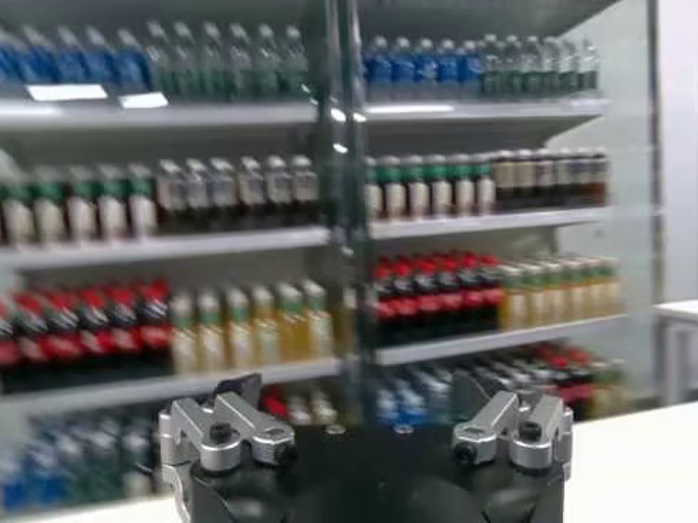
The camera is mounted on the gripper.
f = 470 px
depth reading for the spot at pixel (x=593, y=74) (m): 1.56
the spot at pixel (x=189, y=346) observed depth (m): 1.20
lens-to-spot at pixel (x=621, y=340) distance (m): 1.58
